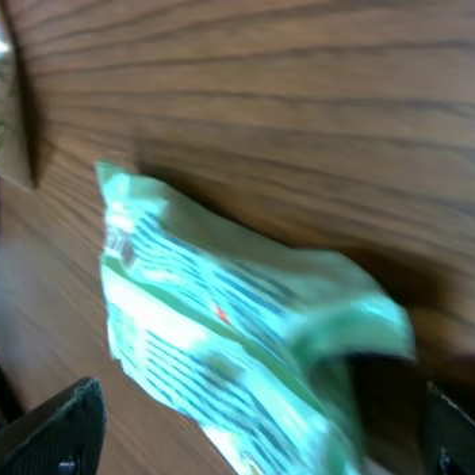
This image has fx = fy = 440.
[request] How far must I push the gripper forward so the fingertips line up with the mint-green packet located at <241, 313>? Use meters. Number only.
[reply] 0.012
